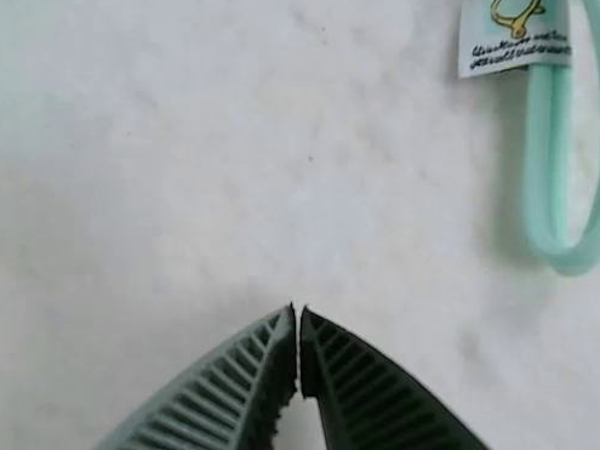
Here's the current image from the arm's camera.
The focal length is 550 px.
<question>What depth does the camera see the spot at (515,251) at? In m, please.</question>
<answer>0.153</answer>
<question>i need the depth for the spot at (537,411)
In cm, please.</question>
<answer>14.5</answer>
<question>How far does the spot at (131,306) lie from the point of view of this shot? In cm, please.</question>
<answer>18.2</answer>
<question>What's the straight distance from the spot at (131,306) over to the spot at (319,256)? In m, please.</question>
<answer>0.064</answer>
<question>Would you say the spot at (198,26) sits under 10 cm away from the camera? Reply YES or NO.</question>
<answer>NO.</answer>
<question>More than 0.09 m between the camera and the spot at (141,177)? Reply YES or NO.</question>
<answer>YES.</answer>
